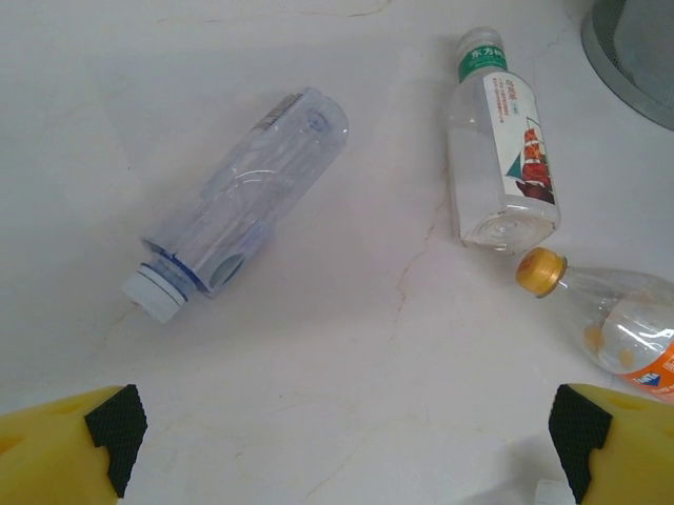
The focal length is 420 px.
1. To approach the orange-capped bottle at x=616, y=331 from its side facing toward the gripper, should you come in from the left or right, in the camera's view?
left
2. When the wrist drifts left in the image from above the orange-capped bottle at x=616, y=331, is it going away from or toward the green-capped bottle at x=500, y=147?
toward
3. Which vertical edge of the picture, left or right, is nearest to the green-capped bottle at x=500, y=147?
right
